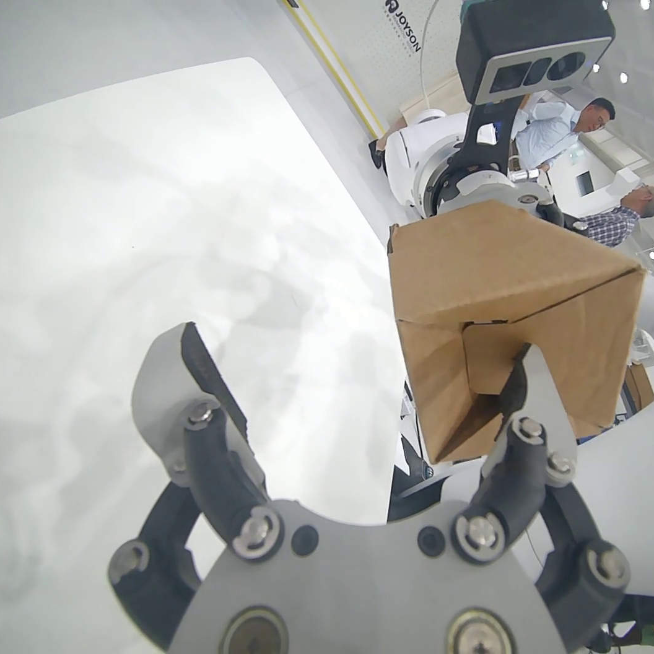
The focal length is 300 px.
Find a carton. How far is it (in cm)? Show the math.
Pixel: (514, 277)
Edges: (401, 344), (640, 297)
Size in pixels = √((640 − 401)² + (344 − 297)²) = 244 px
True size ≈ 8.0 cm
Depth = focal length × true size ÷ size in pixels = 300 × 8.0 ÷ 244 = 9.8 cm
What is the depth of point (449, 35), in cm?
201.5
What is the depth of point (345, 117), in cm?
226.8
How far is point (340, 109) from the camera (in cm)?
224.0
